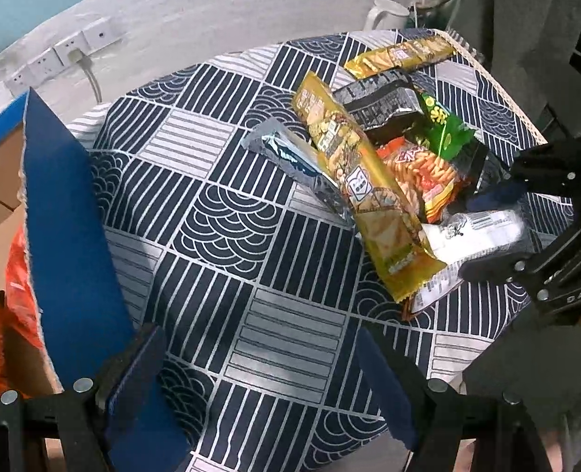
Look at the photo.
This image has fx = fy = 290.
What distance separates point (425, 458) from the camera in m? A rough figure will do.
around 0.05 m

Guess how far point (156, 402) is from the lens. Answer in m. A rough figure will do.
around 0.15 m

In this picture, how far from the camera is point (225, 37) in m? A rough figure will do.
around 0.69 m

